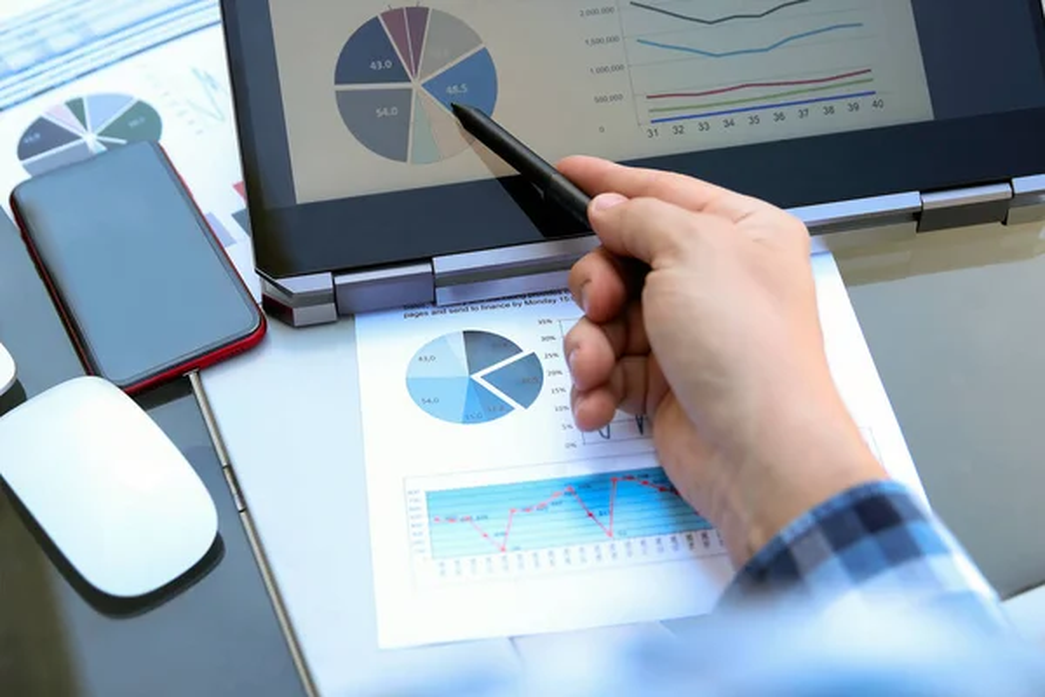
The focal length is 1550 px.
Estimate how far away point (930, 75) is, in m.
0.667
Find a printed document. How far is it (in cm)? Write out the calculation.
Location: (539, 474)
Edge pixels: (371, 490), (904, 448)
Size in pixels = sqrt((904 - 371)^2 + (490 - 448)^2) = 535 px
Real size ≈ 20.8 cm
Distance = focal length * real size / size in pixels = 1550 * 20.8 / 535 = 60.3 cm
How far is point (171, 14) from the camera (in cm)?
74.4
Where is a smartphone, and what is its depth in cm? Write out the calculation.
Location: (134, 267)
Edge pixels: (56, 169), (211, 363)
Size in pixels = sqrt((211 - 56)^2 + (363 - 169)^2) = 248 px
Real size ≈ 10.3 cm
Distance = focal length * real size / size in pixels = 1550 * 10.3 / 248 = 64.4 cm
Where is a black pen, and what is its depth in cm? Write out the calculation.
Location: (525, 162)
Edge pixels: (451, 105), (589, 223)
Size in pixels = sqrt((589 - 451)^2 + (223 - 105)^2) = 182 px
Real size ≈ 7.4 cm
Distance = focal length * real size / size in pixels = 1550 * 7.4 / 182 = 63.0 cm
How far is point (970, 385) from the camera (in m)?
0.637
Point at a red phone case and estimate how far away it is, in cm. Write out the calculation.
Location: (182, 366)
Edge pixels: (14, 220), (244, 351)
Size in pixels = sqrt((244 - 14)^2 + (351 - 220)^2) = 265 px
Real size ≈ 10.8 cm
Distance = focal length * real size / size in pixels = 1550 * 10.8 / 265 = 63.2 cm
